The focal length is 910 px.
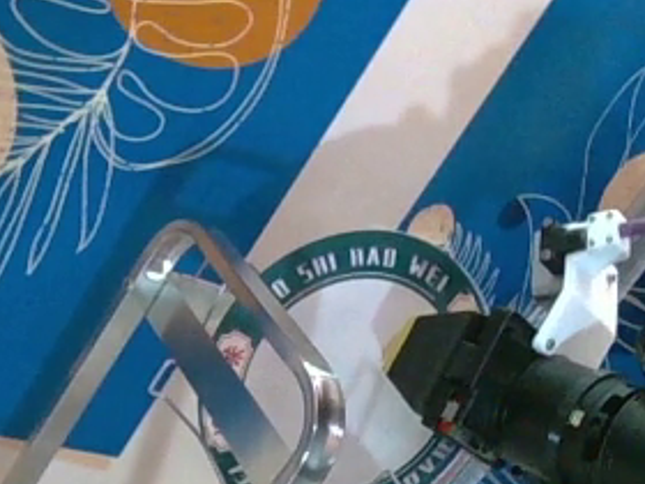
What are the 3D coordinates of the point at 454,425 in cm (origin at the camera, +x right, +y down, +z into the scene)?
(6.1, 8.5, 42.0)

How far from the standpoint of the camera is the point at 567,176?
874 mm

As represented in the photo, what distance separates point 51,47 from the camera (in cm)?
57.9

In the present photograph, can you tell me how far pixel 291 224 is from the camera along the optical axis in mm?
745

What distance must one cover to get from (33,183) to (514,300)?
1.691 ft

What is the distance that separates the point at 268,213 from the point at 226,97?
110 mm

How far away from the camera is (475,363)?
0.421 metres

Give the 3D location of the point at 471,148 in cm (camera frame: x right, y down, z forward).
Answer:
(12.9, -8.0, 79.8)

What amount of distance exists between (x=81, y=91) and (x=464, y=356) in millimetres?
325

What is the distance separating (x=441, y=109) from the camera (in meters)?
0.759

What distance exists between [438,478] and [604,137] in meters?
0.496

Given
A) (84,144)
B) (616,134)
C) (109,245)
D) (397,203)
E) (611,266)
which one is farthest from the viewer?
(616,134)

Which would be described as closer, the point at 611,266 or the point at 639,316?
the point at 611,266

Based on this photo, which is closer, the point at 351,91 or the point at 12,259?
the point at 12,259

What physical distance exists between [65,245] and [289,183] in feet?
0.594

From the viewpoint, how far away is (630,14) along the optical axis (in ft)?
2.641

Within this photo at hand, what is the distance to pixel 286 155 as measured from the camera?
2.324 ft

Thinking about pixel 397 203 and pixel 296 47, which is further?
pixel 397 203

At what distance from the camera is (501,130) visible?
0.803m

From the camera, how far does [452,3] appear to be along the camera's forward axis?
27.96 inches

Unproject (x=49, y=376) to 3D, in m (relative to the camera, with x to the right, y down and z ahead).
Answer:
(-0.217, 0.107, 0.709)

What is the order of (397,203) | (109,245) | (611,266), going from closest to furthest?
1. (611,266)
2. (109,245)
3. (397,203)

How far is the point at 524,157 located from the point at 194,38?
34.8cm
